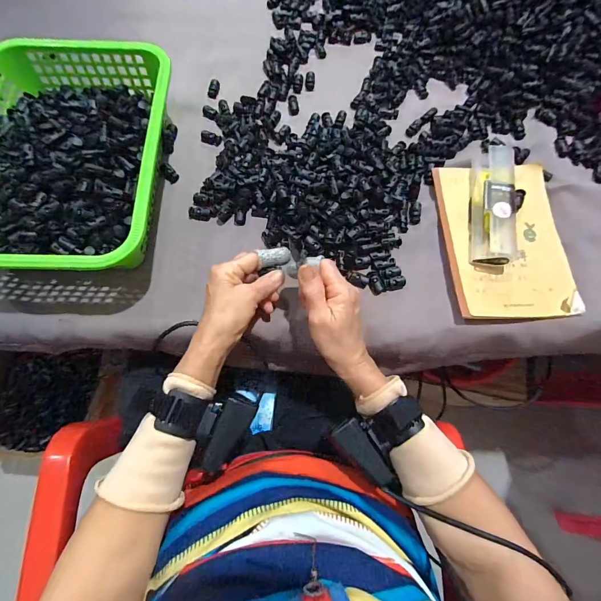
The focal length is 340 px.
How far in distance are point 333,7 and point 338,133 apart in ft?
0.826

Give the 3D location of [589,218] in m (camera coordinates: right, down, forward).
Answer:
(0.374, -0.106, 0.434)

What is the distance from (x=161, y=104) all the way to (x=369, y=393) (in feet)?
1.288

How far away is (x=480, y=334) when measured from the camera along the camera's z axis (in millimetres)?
399

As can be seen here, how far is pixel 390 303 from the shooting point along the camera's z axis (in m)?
0.431

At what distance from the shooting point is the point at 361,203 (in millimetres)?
415

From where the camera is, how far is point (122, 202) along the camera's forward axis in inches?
14.57

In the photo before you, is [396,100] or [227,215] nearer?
[227,215]

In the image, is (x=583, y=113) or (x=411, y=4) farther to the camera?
(x=411, y=4)

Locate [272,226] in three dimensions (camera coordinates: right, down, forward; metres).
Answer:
(-0.035, -0.093, 0.418)

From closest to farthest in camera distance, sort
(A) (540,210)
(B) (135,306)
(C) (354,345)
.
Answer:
1. (C) (354,345)
2. (B) (135,306)
3. (A) (540,210)

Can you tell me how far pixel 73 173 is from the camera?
36.0 centimetres

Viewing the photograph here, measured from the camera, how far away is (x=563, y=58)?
1.519 feet

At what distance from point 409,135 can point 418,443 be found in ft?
1.324

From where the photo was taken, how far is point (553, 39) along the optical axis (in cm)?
46.4

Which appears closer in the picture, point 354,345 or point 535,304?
point 354,345

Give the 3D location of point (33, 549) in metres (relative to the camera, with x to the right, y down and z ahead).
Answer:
(-0.258, 0.241, 0.325)

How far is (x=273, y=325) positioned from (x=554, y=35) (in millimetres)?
554

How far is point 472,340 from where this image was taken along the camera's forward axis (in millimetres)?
400

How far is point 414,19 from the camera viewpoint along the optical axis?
0.522 metres

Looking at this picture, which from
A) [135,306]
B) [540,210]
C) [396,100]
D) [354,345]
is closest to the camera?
[354,345]

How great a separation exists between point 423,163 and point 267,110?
23.4 cm

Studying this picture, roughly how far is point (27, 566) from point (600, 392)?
89.8cm
